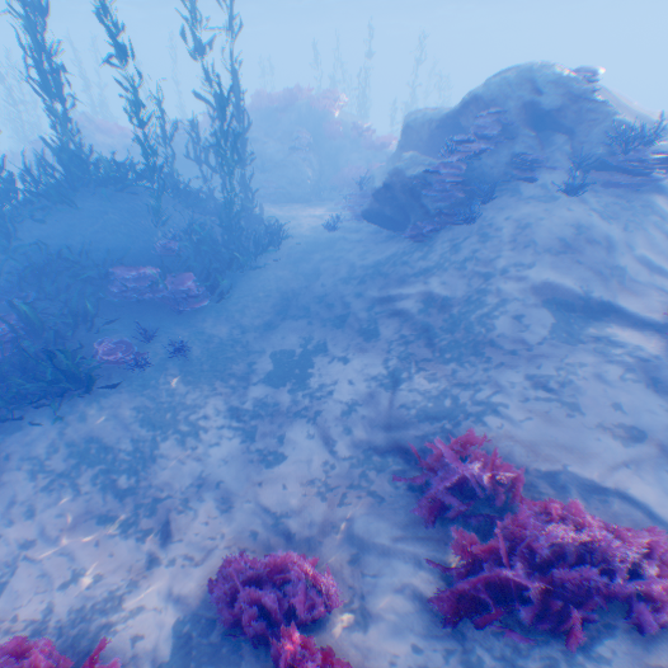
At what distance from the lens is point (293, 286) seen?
10.9m

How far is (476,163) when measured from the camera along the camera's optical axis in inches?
413

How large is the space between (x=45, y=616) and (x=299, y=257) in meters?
9.98

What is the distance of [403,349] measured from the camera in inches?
324

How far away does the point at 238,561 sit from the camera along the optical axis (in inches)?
196

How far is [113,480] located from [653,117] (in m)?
15.8

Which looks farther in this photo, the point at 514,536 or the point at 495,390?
the point at 495,390

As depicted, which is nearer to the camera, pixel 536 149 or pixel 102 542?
pixel 102 542

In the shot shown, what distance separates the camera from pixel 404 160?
37.0 ft

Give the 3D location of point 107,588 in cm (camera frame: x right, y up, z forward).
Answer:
(-326, -366, 545)

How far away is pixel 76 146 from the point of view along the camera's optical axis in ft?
37.0

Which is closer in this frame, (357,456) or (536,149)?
(357,456)

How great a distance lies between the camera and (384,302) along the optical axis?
931cm

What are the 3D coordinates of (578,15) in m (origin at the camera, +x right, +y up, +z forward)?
(34.67, 45.34, 63.22)

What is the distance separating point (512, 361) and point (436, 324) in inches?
64.8

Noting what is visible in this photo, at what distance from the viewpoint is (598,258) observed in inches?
331

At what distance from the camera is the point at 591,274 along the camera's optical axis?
8218 millimetres

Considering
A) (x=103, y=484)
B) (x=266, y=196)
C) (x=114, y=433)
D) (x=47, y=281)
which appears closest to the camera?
(x=103, y=484)

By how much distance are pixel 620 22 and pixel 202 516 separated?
316ft

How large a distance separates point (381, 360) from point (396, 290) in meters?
1.96

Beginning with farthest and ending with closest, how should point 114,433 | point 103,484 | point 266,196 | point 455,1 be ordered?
point 455,1 → point 266,196 → point 114,433 → point 103,484

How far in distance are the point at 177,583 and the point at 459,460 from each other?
430 centimetres

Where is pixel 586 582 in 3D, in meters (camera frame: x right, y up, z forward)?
(2.49, -2.48, 4.12)
